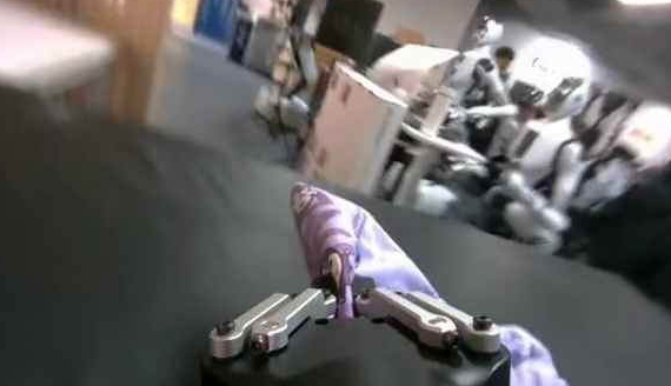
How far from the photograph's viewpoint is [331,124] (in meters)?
1.733

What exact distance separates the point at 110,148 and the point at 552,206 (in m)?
1.973

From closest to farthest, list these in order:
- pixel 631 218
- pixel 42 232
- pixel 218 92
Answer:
1. pixel 42 232
2. pixel 631 218
3. pixel 218 92

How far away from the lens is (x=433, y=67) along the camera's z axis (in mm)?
2323

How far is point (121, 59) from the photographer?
979 mm

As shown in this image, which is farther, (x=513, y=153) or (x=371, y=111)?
(x=513, y=153)

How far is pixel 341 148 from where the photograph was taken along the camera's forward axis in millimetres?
1531

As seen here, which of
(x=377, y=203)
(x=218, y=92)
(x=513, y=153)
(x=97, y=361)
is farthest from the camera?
(x=218, y=92)

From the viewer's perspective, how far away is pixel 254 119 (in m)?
3.721

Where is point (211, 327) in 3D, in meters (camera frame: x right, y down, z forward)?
(-0.093, 0.100, 0.285)

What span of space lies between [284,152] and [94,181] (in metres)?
2.815

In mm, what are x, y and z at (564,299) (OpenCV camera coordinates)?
(354, 164, 603)

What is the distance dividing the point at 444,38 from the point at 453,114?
482.8 centimetres

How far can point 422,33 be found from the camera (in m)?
6.757

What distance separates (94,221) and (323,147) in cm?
146.0

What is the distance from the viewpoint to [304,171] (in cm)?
197.5

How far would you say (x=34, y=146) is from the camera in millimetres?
395

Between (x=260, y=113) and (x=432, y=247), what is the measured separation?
11.043 feet

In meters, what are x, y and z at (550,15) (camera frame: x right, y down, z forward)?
(3.468, -2.860, 6.258)

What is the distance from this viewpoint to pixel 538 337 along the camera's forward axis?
469 mm

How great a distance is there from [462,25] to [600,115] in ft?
17.036

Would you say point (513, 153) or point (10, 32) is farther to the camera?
point (513, 153)

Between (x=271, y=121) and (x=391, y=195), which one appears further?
(x=271, y=121)
